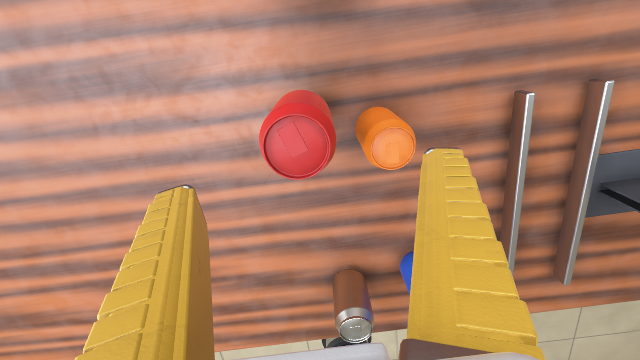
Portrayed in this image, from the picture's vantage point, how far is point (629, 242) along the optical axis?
523 mm

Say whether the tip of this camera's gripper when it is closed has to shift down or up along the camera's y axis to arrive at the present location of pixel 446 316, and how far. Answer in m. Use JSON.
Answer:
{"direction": "down", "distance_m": 0.023}

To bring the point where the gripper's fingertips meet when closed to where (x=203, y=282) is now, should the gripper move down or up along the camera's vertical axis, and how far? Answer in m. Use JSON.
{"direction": "down", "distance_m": 0.032}

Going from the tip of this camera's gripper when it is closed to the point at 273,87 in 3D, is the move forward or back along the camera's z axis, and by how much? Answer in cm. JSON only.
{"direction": "forward", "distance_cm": 24.5}

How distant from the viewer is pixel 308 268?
534 mm

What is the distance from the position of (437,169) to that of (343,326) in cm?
38.2

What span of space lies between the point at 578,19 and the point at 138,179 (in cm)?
64.5

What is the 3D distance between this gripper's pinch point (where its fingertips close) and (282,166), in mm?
65

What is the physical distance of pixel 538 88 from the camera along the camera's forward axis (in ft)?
1.375

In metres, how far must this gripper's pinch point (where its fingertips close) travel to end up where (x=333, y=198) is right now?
0.315

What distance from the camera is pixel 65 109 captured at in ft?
1.380

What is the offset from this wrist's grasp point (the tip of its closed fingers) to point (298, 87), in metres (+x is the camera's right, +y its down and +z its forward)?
(-0.024, -0.132, 0.245)

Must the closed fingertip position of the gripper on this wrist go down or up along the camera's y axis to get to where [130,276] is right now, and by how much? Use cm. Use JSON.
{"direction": "down", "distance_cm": 2.4}

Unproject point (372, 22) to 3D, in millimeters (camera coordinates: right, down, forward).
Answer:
(67, -200, 384)

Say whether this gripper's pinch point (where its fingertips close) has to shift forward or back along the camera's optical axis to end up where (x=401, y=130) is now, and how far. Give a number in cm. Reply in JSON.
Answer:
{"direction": "forward", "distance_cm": 16.2}

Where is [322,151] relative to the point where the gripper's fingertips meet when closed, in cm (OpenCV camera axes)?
(0.7, -2.6, 5.5)

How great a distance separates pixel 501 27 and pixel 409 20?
0.120m

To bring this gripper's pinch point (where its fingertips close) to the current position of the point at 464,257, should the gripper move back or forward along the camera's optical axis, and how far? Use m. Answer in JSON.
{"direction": "back", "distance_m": 0.090}

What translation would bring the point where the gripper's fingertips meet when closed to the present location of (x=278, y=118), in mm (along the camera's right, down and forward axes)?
(-24, -48, 42)

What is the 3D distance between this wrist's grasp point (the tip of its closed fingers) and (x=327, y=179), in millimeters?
300
